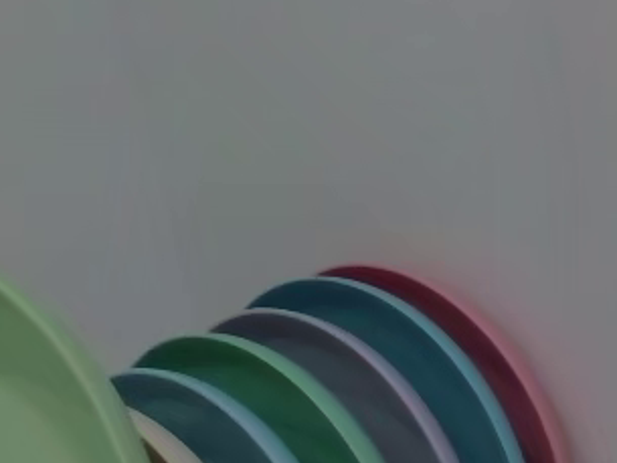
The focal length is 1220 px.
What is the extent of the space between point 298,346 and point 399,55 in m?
0.139

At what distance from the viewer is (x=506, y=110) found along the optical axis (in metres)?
0.524

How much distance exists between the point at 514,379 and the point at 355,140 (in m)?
0.137

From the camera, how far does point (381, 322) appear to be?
1.760ft

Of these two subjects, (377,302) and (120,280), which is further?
(120,280)

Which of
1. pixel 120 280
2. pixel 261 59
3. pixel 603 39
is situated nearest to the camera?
pixel 603 39

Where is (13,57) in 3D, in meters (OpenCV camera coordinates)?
(-0.185, -0.109, 0.752)

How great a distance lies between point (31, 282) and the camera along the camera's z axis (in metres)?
0.799

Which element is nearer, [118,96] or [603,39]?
[603,39]

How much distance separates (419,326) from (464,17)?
0.133 meters

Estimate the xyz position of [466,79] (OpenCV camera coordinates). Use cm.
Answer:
(6.8, -6.6, 53.4)

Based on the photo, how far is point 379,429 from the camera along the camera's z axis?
19.61 inches

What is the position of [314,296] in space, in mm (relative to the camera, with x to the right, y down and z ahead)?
(3, 30, 567)

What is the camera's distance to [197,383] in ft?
1.592

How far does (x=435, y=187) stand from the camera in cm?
56.0

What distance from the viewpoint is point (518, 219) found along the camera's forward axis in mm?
536

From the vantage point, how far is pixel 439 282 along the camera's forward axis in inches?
22.57

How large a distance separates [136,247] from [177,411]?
25.0 cm

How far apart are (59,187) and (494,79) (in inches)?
12.95

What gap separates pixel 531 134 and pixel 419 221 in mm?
76

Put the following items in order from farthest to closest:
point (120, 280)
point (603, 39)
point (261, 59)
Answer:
point (120, 280) > point (261, 59) > point (603, 39)

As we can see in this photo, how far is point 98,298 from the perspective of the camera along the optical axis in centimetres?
75.7

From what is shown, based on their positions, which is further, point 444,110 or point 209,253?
point 209,253
